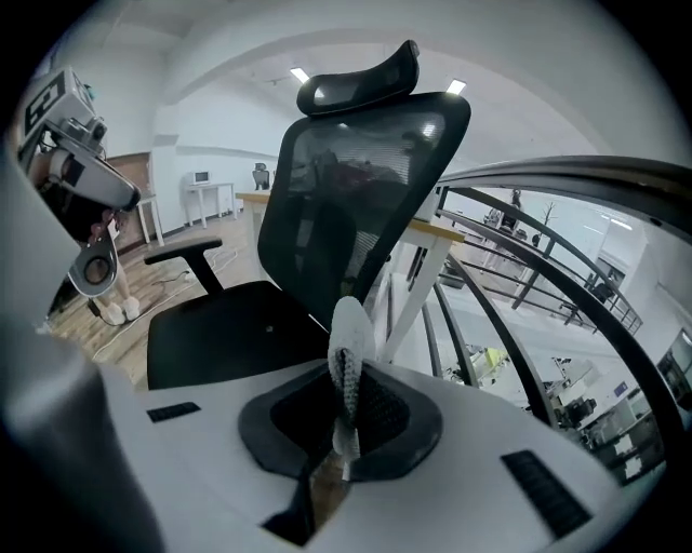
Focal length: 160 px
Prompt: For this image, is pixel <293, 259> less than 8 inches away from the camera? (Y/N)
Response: N

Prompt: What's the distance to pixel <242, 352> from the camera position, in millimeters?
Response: It's 342 millimeters away.

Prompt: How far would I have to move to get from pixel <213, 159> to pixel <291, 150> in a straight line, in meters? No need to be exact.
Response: Around 3.69 meters.

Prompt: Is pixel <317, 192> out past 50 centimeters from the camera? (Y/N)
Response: N

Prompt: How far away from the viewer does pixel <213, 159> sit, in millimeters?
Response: Estimated at 2242 millimeters.

